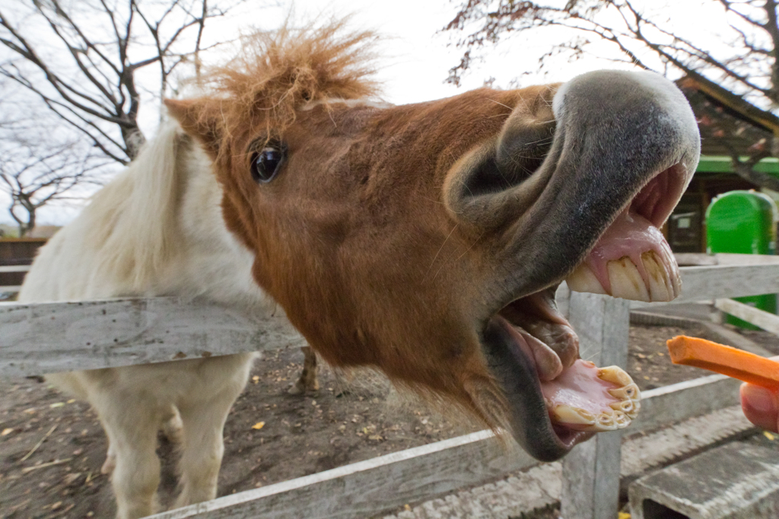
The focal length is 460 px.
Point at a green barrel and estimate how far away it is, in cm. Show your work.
Position in the image: (743, 236)
Edge pixels: (736, 191), (755, 328)
Apparent span = √((755 - 736)² + (328 - 191)²) = 138 px
Physical span ≈ 105.0 cm
Depth = focal length · physical span / apparent span = 460 · 105.0 / 138 = 350.0 cm
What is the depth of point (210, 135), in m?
1.02
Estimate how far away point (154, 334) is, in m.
0.85
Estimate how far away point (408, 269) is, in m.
0.67
